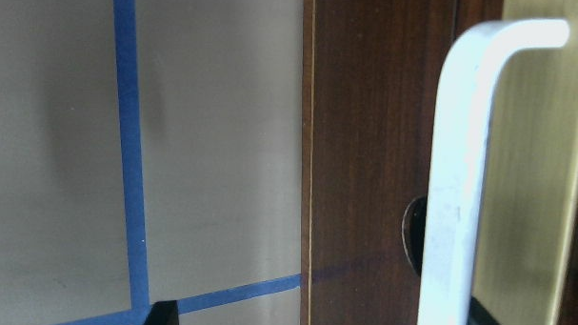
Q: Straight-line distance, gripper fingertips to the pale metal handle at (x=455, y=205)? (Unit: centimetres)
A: 6.9 cm
